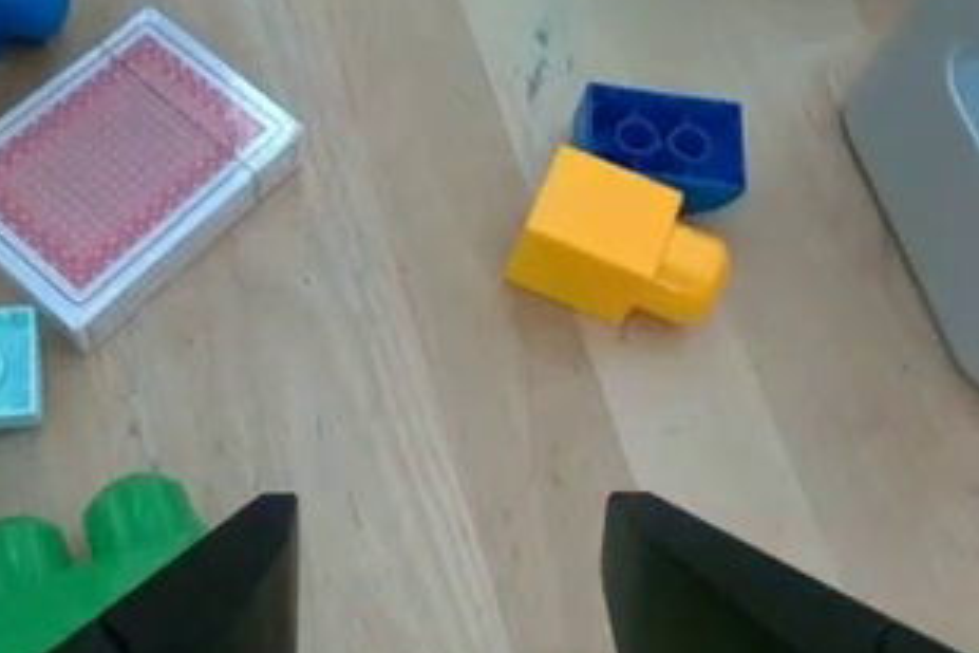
The real-world width of the yellow plastic block is close to 2 in.
